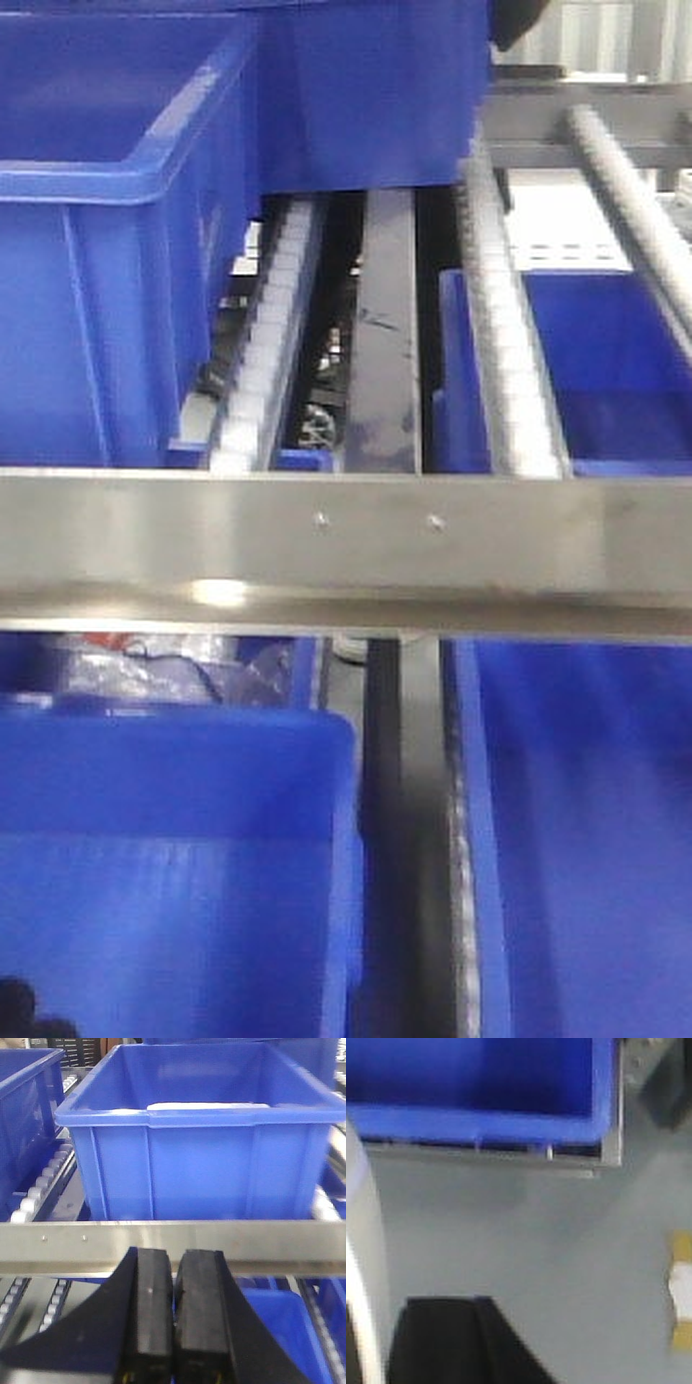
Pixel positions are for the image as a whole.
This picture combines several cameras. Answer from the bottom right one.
estimated 3D distance, the point at <641, 1316> to the point at <530, 1253>: 154 mm
the point at <478, 1351> z distance from camera: 100 mm
the point at <398, 1055> z distance from camera: 888 mm
